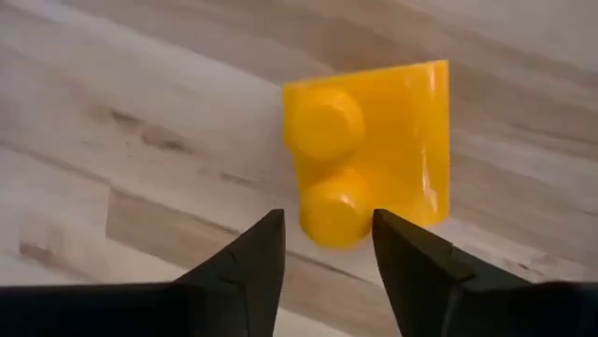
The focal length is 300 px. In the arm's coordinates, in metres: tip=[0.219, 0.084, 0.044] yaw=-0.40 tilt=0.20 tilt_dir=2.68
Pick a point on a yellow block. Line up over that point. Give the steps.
Yellow block: pixel (369, 149)
Where the gripper would land: (334, 220)
Gap right in the image ≈ 0.010 m
Gap up in the image ≈ 0.024 m
Image right, in the arm's axes = (cos(yaw), sin(yaw)) = (cos(-0.40), sin(-0.40)) = (0.921, -0.389)
Image up, in the arm's axes = (-sin(yaw), cos(yaw)) = (0.389, 0.921)
Move = gap right * image right + gap up * image up = 0.010 * (0.921, -0.389) + 0.024 * (0.389, 0.921) = (0.019, 0.018) m
Goal = tip + move = (0.219, 0.084) + (0.019, 0.018) = (0.238, 0.102) m
Length of the move = sqrt(0.019^2 + 0.018^2) = 0.026 m
Lined up already (within 0.02 m)? 0.026 >= 0.02, so no
